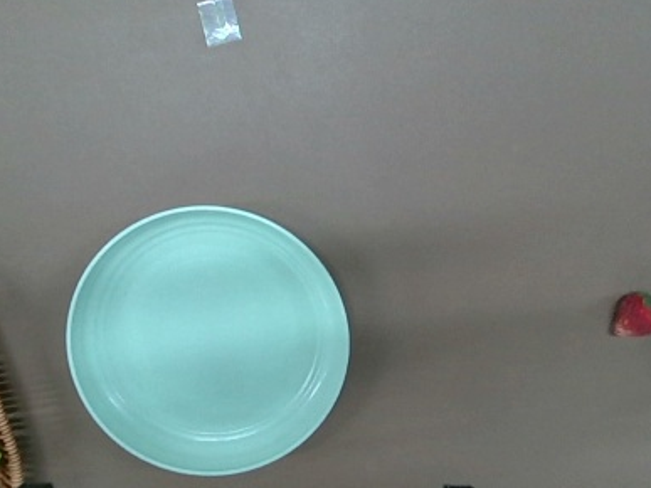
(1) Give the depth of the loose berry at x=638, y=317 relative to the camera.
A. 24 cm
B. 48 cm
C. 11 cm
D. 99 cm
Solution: B. 48 cm
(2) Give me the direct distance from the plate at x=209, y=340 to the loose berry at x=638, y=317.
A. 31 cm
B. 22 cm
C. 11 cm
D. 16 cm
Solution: A. 31 cm
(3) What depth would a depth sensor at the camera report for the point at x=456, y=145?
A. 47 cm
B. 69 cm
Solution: A. 47 cm
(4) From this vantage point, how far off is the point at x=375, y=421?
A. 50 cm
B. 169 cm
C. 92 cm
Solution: A. 50 cm
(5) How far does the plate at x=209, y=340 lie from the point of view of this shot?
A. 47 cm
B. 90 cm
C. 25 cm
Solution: A. 47 cm
